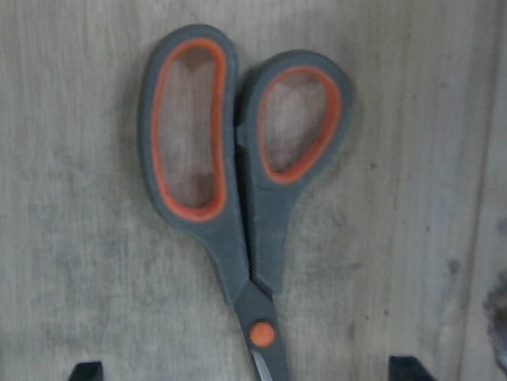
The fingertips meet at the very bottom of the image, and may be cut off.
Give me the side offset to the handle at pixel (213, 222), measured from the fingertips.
left: 0.009 meters
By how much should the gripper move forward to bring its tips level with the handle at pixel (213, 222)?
roughly 0.036 meters
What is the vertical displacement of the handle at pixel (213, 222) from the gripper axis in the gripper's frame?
up: 0.041 meters
